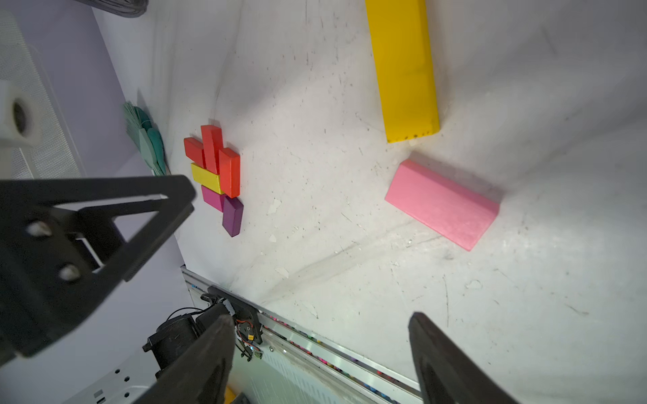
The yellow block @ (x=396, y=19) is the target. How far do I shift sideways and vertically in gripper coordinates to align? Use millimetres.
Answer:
It's 43mm to the right and 115mm up in the gripper's frame.
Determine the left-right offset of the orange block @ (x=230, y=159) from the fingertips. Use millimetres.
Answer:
I'd say 117mm to the left.
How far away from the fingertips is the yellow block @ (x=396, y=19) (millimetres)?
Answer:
156mm in a straight line.
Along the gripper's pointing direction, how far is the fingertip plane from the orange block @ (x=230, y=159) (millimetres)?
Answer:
Still 220mm.
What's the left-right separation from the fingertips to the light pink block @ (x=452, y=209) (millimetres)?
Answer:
From here, 81mm to the right.
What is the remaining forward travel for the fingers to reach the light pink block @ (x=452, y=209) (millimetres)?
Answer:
60mm from the fingertips.
